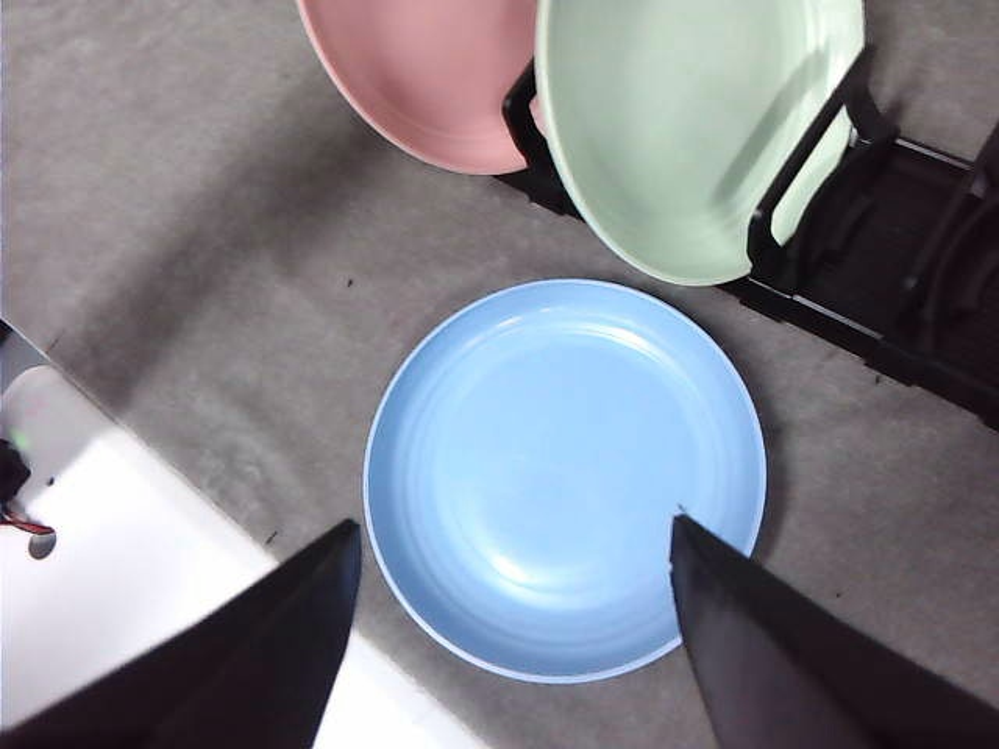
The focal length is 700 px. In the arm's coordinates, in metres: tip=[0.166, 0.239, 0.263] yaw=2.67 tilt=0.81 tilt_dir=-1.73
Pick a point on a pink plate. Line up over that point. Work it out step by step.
Pink plate: at (428, 69)
Going straight down, the gripper lands at: (657, 616)
Error right in the image ~ -0.097 m
Error up in the image ~ 0.281 m
Image right, in the arm's axes = (cos(yaw), sin(yaw)) = (cos(2.67), sin(2.67)) = (-0.891, 0.454)
Image up, in the arm's axes = (-sin(yaw), cos(yaw)) = (-0.454, -0.891)
Move = error right * image right + error up * image up = -0.097 * (-0.891, 0.454) + 0.281 * (-0.454, -0.891) = (-0.041, -0.294) m
New position = tip + move = (0.166, 0.239) + (-0.041, -0.294) = (0.125, -0.055) m
Length of the move = sqrt((-0.041)**2 + (-0.294)**2) = 0.297 m
Lined up before moving (within 0.02 m)? 0.297 >= 0.02, so no
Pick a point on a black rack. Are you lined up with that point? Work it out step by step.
Black rack: at (885, 272)
Going straight down, the gripper lands at: (657, 616)
Error right in the image ~ 0.124 m
Error up in the image ~ 0.166 m
Image right, in the arm's axes = (cos(yaw), sin(yaw)) = (cos(2.67), sin(2.67)) = (-0.891, 0.454)
Image up, in the arm's axes = (-sin(yaw), cos(yaw)) = (-0.454, -0.891)
Move = error right * image right + error up * image up = 0.124 * (-0.891, 0.454) + 0.166 * (-0.454, -0.891) = (-0.186, -0.092) m
New position = tip + move = (0.166, 0.239) + (-0.186, -0.092) = (-0.020, 0.147) m
Length of the move = sqrt((-0.186)**2 + (-0.092)**2) = 0.208 m
Lined up (within 0.02 m)? 0.208 >= 0.02, so no
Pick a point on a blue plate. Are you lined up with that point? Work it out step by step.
Blue plate: at (567, 414)
Going straight down, the gripper lands at: (657, 616)
Error right in the image ~ -0.041 m
Error up in the image ~ 0.102 m
Image right, in the arm's axes = (cos(yaw), sin(yaw)) = (cos(2.67), sin(2.67)) = (-0.891, 0.454)
Image up, in the arm's axes = (-sin(yaw), cos(yaw)) = (-0.454, -0.891)
Move = error right * image right + error up * image up = -0.041 * (-0.891, 0.454) + 0.102 * (-0.454, -0.891) = (-0.010, -0.109) m
New position = tip + move = (0.166, 0.239) + (-0.010, -0.109) = (0.156, 0.130) m
Length of the move = sqrt((-0.010)**2 + (-0.109)**2) = 0.109 m
Lined up (within 0.02 m)? 0.109 >= 0.02, so no
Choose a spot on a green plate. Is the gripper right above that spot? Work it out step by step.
Green plate: at (678, 105)
Going straight down, the gripper lands at: (657, 616)
Error right in the image ~ 0.032 m
Error up in the image ~ 0.228 m
Image right, in the arm's axes = (cos(yaw), sin(yaw)) = (cos(2.67), sin(2.67)) = (-0.891, 0.454)
Image up, in the arm's axes = (-sin(yaw), cos(yaw)) = (-0.454, -0.891)
Move = error right * image right + error up * image up = 0.032 * (-0.891, 0.454) + 0.228 * (-0.454, -0.891) = (-0.132, -0.189) m
New position = tip + move = (0.166, 0.239) + (-0.132, -0.189) = (0.034, 0.050) m
Length of the move = sqrt((-0.132)**2 + (-0.189)**2) = 0.231 m
Lined up (within 0.02 m)? 0.231 >= 0.02, so no
